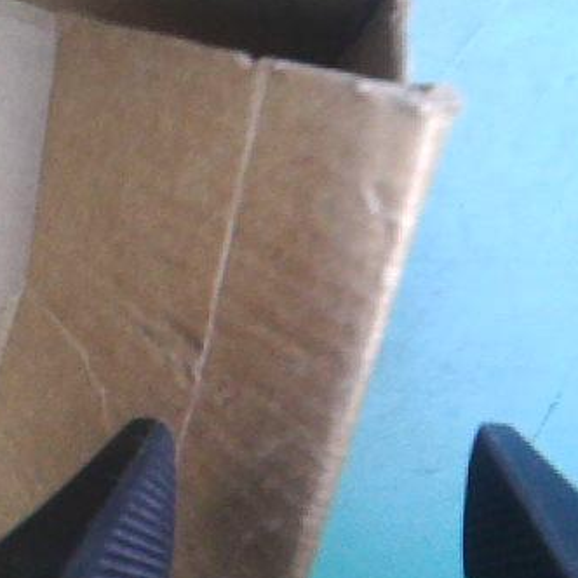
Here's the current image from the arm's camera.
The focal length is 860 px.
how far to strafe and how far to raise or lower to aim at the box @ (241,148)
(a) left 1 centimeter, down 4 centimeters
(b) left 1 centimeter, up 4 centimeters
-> (b) left 1 centimeter, up 4 centimeters
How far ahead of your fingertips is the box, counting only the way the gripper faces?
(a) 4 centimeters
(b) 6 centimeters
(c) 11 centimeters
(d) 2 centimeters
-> (d) 2 centimeters
